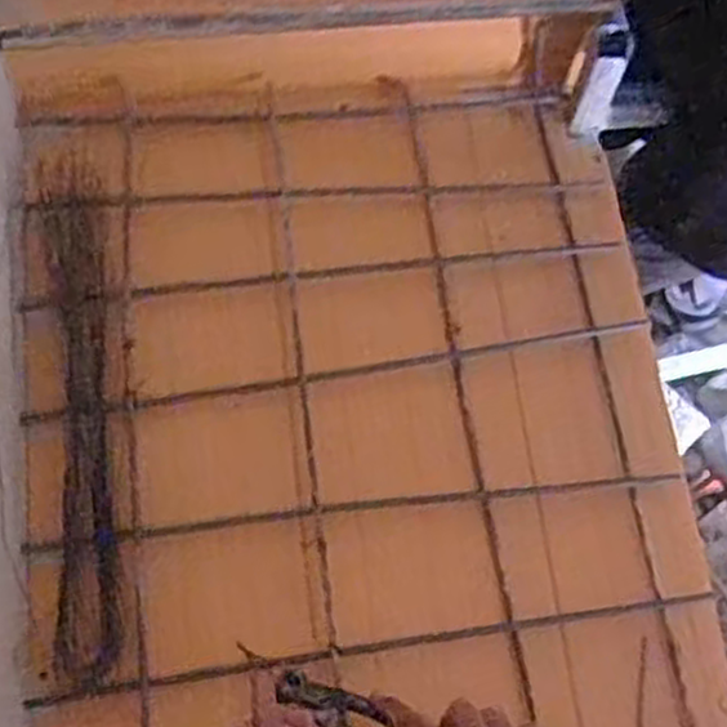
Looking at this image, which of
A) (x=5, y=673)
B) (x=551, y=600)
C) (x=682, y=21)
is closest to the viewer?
(x=5, y=673)

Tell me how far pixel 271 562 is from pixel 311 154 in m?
0.389

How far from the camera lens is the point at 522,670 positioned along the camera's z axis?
0.735 metres

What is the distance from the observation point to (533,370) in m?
0.869

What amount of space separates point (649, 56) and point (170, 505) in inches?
24.78

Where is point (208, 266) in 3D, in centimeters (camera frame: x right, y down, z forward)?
(-13.5, -8.0, 87.8)

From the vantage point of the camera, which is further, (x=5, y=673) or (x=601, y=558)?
(x=601, y=558)

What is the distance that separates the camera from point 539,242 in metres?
0.932

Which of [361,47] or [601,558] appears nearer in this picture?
[601,558]

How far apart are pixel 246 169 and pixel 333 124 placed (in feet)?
0.320

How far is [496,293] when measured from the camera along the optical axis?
0.910m

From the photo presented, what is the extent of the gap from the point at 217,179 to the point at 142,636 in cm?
41.9

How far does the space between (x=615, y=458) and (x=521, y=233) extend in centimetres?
23.4

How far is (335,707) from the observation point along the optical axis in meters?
0.671

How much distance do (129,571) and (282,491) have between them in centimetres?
13.5

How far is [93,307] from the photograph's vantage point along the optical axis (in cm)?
84.0

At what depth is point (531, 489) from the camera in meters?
0.806

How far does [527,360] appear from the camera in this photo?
2.864 ft

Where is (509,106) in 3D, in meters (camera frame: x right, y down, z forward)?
(0.137, -0.236, 0.993)

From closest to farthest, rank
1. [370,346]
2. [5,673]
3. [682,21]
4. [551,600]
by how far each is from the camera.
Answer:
[5,673]
[551,600]
[370,346]
[682,21]

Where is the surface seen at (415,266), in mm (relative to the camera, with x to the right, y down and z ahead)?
(46, -83, 917)

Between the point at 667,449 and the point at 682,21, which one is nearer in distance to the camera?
the point at 667,449

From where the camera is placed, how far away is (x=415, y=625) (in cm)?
74.4
